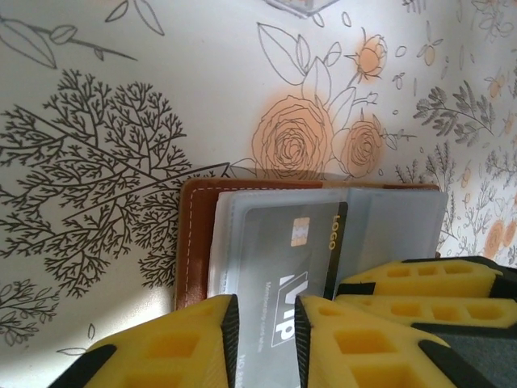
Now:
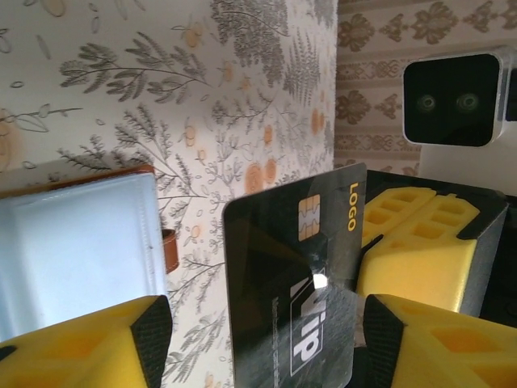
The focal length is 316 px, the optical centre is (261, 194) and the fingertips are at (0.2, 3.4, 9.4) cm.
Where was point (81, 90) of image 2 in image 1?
[421, 122]
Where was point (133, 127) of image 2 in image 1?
[436, 159]
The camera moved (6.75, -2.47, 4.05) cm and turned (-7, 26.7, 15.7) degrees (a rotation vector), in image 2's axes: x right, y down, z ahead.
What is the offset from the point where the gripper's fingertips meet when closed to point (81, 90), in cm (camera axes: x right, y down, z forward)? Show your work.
Match in image 1: (421, 122)
Lens distortion: small
With the camera's turn undone = (421, 122) rotated by (7, -26.7, -15.7) degrees = (238, 70)
Parallax in x = 238 − 81 = 157 px
Pixels from centre = 238 − 261 = -23 px
Depth = (focal length × move right − pixels from centre × move ahead) ÷ parallax = (316 × 6.75 − (-23) × 4.05) ÷ 157 = (2133 − (-93.15)) ÷ 157 = 2226.15 ÷ 157 = 14.2 cm
Right of the camera = (x − centre x) × depth ÷ focal length = (81 − 261) × 14.2 ÷ 316 = -8.1 cm
Down from the camera = (y − centre y) × depth ÷ focal length = (90 − 194) × 14.2 ÷ 316 = -4.7 cm
Offset = (right, down, depth) − fingertips = (-8.1, -4.7, 14.2) − (0.2, 3.4, 9.4) = (-8.3, -8.1, 4.8) cm
Between the fingers? no
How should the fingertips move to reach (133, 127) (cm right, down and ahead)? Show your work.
Match in image 1: (436, 159)
Lens distortion: small
With the camera's turn undone = (436, 159) rotated by (7, -26.7, -15.7) degrees = (258, 103)
Parallax in x = 258 − 133 = 125 px
Pixels from centre = 258 − 261 = -3 px
Depth = (focal length × move right − pixels from centre × move ahead) ÷ parallax = (316 × 6.75 − (-3) × 4.05) ÷ 125 = (2133 − (-12.15)) ÷ 125 = 2145.15 ÷ 125 = 17.2 cm
Right of the camera = (x − centre x) × depth ÷ focal length = (133 − 261) × 17.2 ÷ 316 = -7.0 cm
Down from the camera = (y − centre y) × depth ÷ focal length = (127 − 194) × 17.2 ÷ 316 = -3.6 cm
Offset = (right, down, depth) − fingertips = (-7.0, -3.6, 17.2) − (0.2, 3.4, 9.4) = (-7.2, -7.0, 7.8) cm
Between the fingers? no
